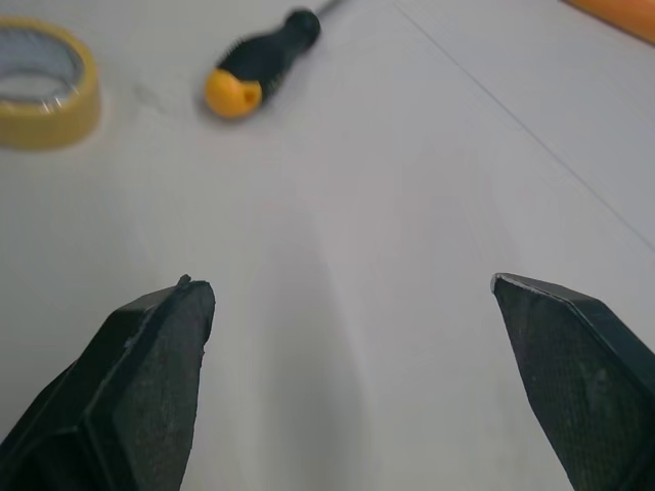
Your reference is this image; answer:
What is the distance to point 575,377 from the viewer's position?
6.8cm

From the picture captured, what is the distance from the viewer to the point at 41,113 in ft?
0.456

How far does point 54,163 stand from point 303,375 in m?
0.110

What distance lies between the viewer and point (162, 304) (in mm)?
74

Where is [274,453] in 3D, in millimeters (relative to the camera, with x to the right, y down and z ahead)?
(-15, 59, 116)

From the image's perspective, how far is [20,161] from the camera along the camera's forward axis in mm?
133

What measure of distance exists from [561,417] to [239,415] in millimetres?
83

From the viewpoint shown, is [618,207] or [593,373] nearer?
[593,373]

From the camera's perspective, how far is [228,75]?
17.0 cm

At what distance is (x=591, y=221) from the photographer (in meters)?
0.219

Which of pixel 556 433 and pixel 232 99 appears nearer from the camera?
pixel 556 433

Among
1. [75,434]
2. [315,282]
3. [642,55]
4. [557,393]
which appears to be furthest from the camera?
[642,55]

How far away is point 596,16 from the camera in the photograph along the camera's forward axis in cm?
36.8

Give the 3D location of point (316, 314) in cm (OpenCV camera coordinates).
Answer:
(-0.3, 2.3, 14.2)

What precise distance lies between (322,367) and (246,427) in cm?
3.1

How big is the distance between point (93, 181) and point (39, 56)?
2.24 inches

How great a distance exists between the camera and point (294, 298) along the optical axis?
142 millimetres

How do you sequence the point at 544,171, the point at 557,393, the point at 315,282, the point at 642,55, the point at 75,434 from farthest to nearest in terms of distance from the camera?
1. the point at 642,55
2. the point at 544,171
3. the point at 315,282
4. the point at 557,393
5. the point at 75,434

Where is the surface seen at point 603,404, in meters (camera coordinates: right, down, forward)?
(0.043, 0.024, 0.062)

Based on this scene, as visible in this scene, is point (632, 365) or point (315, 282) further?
point (315, 282)

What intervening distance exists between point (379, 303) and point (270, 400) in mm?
53

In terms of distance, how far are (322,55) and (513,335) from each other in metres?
0.173

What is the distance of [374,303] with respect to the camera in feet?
0.495
